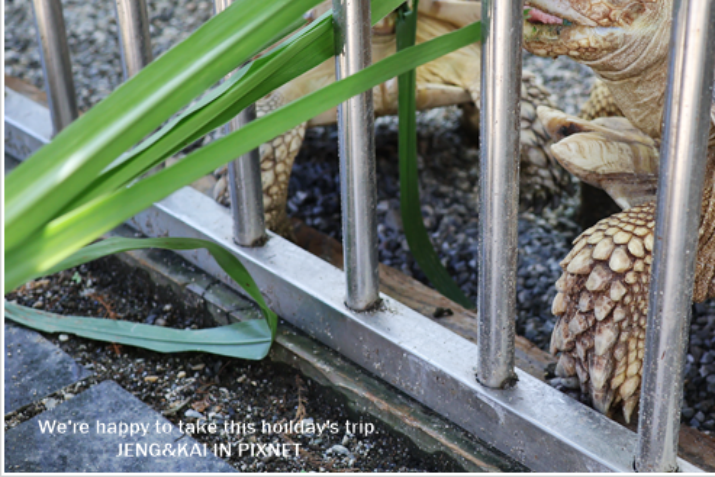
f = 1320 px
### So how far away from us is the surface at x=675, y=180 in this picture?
From where the picture was taken, the surface at x=675, y=180 is about 81.6 cm away.

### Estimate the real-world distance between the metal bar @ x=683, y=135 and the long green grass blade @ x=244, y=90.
The 3D distance between the metal bar @ x=683, y=135 and the long green grass blade @ x=244, y=90 comes to 27.7 cm.

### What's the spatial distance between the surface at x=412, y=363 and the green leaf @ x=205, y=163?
As the crow flies, the surface at x=412, y=363 to the green leaf @ x=205, y=163 is 34.2 cm.

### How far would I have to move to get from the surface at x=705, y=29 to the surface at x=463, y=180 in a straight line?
The direct distance between the surface at x=705, y=29 and the surface at x=463, y=180 works out to 78.6 cm.

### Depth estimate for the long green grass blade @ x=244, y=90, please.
The range from the camera to the long green grass blade @ x=244, y=90 is 83.7 cm.

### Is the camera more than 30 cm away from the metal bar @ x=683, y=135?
Yes.

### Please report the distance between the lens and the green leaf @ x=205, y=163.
Looking through the camera, the green leaf @ x=205, y=163 is about 76.7 cm away.

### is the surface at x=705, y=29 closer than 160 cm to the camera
Yes.

